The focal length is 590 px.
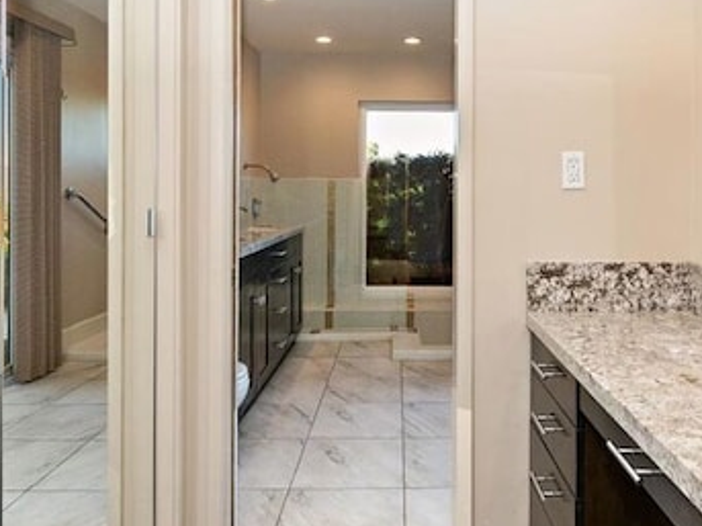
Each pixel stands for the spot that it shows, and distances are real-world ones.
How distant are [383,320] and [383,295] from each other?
226 millimetres

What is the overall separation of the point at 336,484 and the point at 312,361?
204 centimetres

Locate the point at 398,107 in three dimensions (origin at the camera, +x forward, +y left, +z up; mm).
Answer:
(5767, -489, 1584)

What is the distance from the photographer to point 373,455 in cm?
302

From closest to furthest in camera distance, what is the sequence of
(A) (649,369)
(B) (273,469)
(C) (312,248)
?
1. (A) (649,369)
2. (B) (273,469)
3. (C) (312,248)

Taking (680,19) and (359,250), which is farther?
(359,250)

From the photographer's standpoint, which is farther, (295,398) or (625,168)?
(295,398)

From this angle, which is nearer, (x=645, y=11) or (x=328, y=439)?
(x=645, y=11)

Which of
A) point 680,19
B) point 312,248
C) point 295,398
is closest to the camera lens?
point 680,19

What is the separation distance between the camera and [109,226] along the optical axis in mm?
2038

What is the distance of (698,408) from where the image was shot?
3.42ft

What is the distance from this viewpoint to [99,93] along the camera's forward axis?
199cm

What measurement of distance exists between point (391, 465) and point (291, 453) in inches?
20.6

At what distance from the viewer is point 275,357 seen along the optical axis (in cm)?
424

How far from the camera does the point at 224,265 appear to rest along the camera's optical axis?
2.03m

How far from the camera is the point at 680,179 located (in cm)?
189

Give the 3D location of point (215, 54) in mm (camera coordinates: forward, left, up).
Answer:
(1954, 446, 706)

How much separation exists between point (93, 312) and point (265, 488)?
3.77 ft

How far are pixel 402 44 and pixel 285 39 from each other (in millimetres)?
1093

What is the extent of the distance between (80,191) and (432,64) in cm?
436

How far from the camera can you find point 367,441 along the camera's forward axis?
321cm

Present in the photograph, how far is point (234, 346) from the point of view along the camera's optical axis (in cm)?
211

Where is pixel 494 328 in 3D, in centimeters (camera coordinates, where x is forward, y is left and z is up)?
(199, -50, -22)
